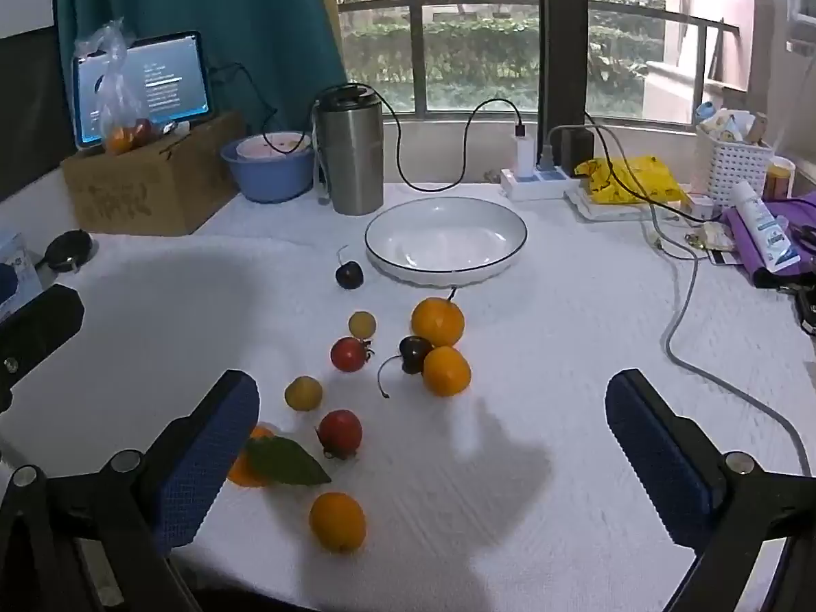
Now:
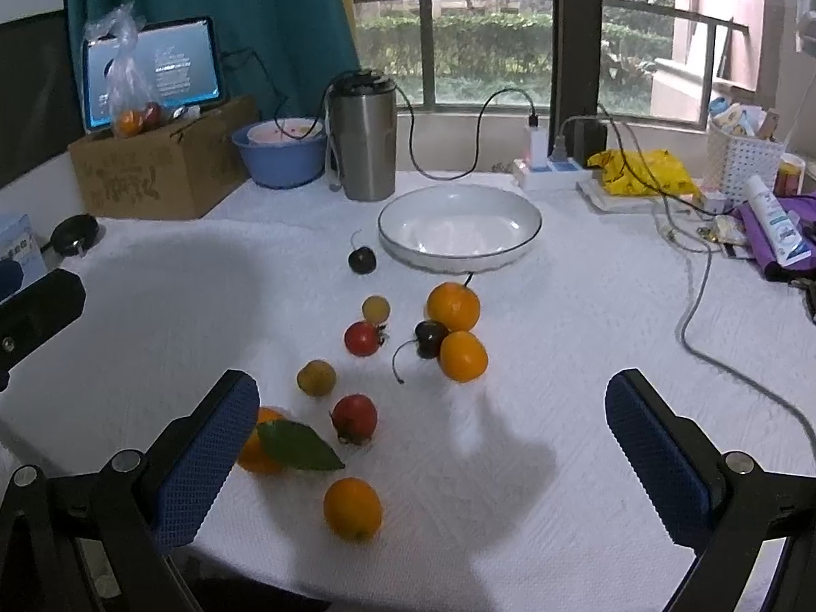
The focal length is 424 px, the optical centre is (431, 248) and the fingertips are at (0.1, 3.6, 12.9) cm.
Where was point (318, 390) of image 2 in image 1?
[305, 405]
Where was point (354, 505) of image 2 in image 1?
[339, 518]
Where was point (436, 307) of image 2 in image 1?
[420, 322]
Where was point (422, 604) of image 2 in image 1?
out of view
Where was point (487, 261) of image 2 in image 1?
[472, 274]
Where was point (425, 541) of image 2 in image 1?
[409, 552]
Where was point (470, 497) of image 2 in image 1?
[451, 510]
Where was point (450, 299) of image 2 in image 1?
[433, 314]
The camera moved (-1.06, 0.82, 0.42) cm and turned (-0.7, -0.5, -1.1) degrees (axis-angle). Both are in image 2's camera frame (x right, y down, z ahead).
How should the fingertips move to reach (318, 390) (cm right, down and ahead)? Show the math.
In image 1: (305, 405)
Lens distortion: too large to triangulate
Estimated depth ~ 27.8 cm
Right of the camera ~ -7.9 cm
Down from the camera ~ 9.9 cm
From the fingertips = (right, down, depth) - fingertips = (-7.9, 9.9, 27.8) - (0.1, 3.6, 12.9) = (-8.0, 6.3, 14.9) cm
Between the fingers? no
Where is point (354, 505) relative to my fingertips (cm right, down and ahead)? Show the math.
In image 1: (339, 518)
Lens distortion: too large to triangulate
Estimated depth ~ 18.6 cm
Right of the camera ~ -3.9 cm
Down from the camera ~ 13.2 cm
From the fingertips = (right, down, depth) - fingertips = (-3.9, 13.2, 18.6) - (0.1, 3.6, 12.9) = (-4.0, 9.6, 5.7) cm
Between the fingers? no
